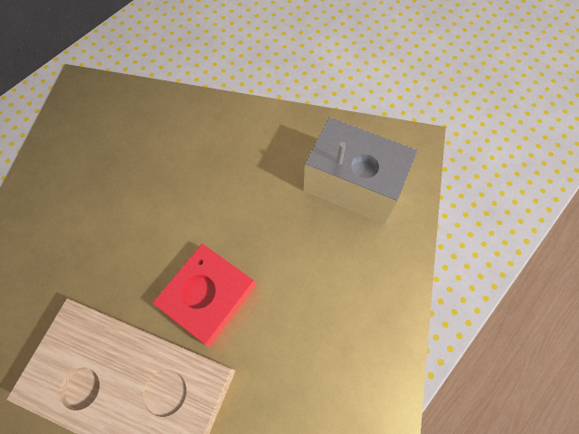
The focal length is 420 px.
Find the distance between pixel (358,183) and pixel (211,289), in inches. 6.3
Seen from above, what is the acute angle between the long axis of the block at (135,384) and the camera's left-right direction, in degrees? 22
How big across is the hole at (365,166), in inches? 0.9
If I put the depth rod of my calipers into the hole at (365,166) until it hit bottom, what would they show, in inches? 0.5
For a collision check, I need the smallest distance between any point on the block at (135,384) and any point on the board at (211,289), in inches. 0.3
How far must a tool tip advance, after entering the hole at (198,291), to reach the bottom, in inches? 0.4
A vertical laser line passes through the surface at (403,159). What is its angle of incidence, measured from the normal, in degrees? 0
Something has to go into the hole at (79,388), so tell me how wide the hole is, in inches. 1.2
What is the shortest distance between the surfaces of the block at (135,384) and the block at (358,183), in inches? 7.0
